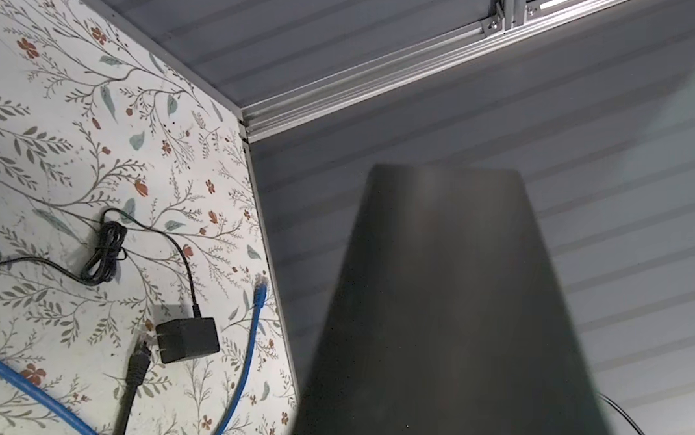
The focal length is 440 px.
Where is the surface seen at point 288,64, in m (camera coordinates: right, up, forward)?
(-0.080, 0.212, 0.726)

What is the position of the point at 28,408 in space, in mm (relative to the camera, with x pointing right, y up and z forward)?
(-203, -119, 324)

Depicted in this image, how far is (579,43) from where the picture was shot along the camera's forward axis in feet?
2.17

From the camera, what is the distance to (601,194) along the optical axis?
0.60 m

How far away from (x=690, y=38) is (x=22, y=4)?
2.612 feet

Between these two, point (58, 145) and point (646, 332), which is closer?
point (58, 145)

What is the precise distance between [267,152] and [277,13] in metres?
0.24

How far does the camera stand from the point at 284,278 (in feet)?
2.47

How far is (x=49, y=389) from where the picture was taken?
1.112 feet

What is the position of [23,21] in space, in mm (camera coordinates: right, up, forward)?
(-253, 144, 438)

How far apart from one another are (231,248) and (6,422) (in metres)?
0.31

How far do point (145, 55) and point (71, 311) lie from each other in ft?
1.01

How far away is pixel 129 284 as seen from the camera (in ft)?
1.42

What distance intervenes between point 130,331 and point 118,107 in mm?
213

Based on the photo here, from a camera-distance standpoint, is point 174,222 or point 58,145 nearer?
point 58,145

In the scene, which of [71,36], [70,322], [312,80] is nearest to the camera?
[70,322]

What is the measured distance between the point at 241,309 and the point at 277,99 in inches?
14.13

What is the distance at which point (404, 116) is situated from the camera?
2.421 ft

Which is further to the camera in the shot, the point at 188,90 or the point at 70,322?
the point at 188,90

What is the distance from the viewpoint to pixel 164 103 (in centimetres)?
57.7

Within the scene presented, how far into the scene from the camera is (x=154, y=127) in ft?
1.79

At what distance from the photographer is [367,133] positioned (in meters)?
0.76

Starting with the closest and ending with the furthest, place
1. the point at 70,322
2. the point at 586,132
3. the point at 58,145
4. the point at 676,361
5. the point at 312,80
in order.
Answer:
the point at 70,322 → the point at 58,145 → the point at 676,361 → the point at 586,132 → the point at 312,80
